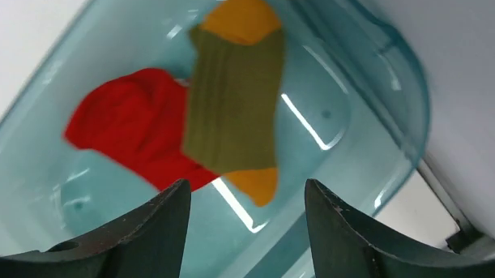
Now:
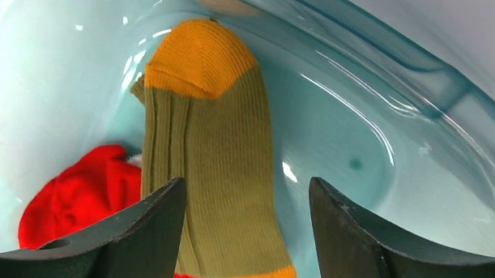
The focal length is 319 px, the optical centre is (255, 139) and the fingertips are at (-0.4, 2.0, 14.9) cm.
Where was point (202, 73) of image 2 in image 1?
[244, 28]
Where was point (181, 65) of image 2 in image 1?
[230, 20]
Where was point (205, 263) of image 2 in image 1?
[219, 155]
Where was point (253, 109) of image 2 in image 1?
[273, 57]
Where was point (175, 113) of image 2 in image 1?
[220, 49]
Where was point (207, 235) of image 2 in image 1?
[227, 132]
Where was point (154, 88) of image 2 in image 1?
[208, 31]
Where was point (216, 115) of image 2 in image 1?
[250, 54]
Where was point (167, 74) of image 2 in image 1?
[219, 24]
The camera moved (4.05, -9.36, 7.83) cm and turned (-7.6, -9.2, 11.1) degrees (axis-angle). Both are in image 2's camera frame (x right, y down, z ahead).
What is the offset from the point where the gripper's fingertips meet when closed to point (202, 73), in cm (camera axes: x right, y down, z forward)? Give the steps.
Match in image 1: (244, 28)
Lens distortion: small
Without the rotation = (244, 28) rotated by (7.6, 9.2, -11.1) degrees = (269, -23)
Parallax in y = -23 - 73 = -96 px
Pixels from centre = -23 - 139 = -162 px
Depth = (focal length * move down - pixels from centre * move ahead) / parallax = (319 * (-9.36) - (-162) * 7.83) / (-96) = (-2985.84 - (-1268.46)) / (-96) = -1717.38 / (-96) = 17.9 cm
Right of the camera = (x - centre x) * depth / focal length = (202 - 255) * 17.9 / 319 = -3.0 cm
Down from the camera = (y - centre y) * depth / focal length = (73 - 139) * 17.9 / 319 = -3.7 cm
Offset = (right, down, depth) - fingertips = (-3.0, -3.7, 17.9) - (-0.4, 2.0, 14.9) = (-2.6, -5.7, 3.0) cm
Would closing now pinch that exact spot? no
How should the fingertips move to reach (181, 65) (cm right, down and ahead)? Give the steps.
Match in image 1: (230, 20)
Lens distortion: small
Without the rotation = (230, 20) rotated by (7.6, 9.2, -11.1) degrees = (253, -27)
Parallax in y = -27 - 65 = -92 px
Pixels from centre = -27 - 139 = -166 px
Depth = (focal length * move down - pixels from centre * move ahead) / parallax = (319 * (-9.36) - (-166) * 7.83) / (-92) = (-2985.84 - (-1299.78)) / (-92) = -1686.06 / (-92) = 18.3 cm
Right of the camera = (x - centre x) * depth / focal length = (181 - 255) * 18.3 / 319 = -4.2 cm
Down from the camera = (y - centre y) * depth / focal length = (65 - 139) * 18.3 / 319 = -4.2 cm
Offset = (right, down, depth) - fingertips = (-4.2, -4.2, 18.3) - (-0.4, 2.0, 14.9) = (-3.8, -6.2, 3.4) cm
Would closing now pinch that exact spot? no
